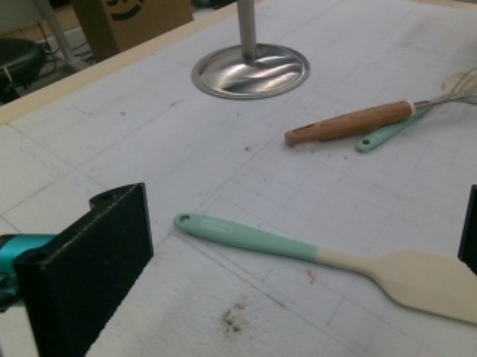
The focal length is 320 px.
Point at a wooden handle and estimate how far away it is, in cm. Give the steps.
Location: (351, 124)
Edges: (286, 142), (412, 108)
Span in pixels = sqrt((412 - 286)**2 + (142 - 108)**2) = 131 px
Physical span ~ 12.4 cm
Depth = focal length * physical span / span in pixels = 320 * 12.4 / 131 = 30.3 cm
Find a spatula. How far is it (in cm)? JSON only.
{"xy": [430, 281], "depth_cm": 20.2}
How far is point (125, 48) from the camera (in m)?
1.575
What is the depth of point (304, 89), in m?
0.372
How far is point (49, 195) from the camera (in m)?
0.264
